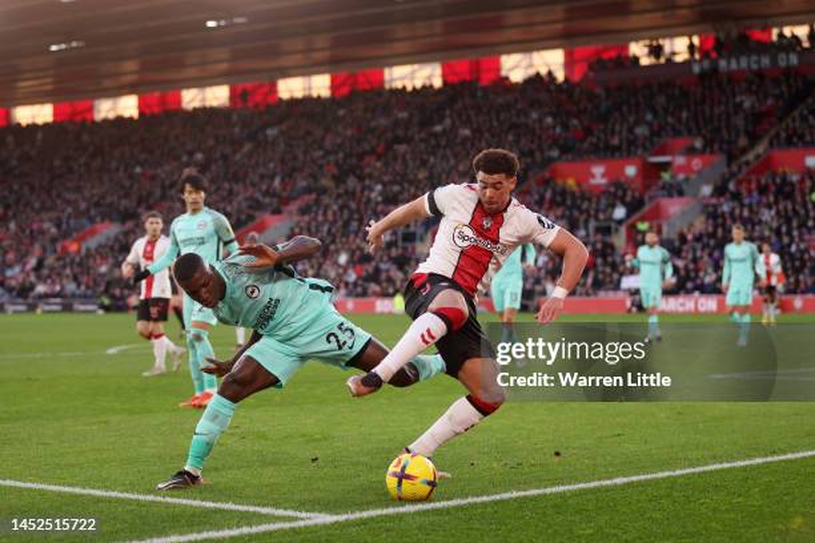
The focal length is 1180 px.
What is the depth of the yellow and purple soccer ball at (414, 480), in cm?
700.4
